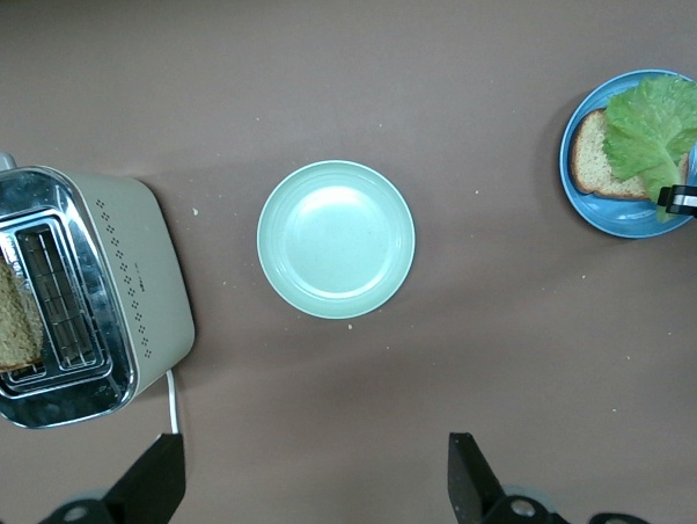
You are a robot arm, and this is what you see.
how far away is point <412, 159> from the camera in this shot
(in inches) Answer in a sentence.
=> Along the camera's viewing axis, point <412, 159> is 22.5 in out.
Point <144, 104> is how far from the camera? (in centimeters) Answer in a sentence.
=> The range from the camera to point <144, 104> is 57.5 cm.
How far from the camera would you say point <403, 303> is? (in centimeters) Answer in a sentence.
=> From the viewpoint of this photo, point <403, 303> is 59.5 cm away.
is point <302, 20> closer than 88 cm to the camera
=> yes
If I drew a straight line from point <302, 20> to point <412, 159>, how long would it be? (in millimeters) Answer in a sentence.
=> The Euclidean distance from point <302, 20> to point <412, 159> measures 218 mm.
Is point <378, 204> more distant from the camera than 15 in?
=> yes
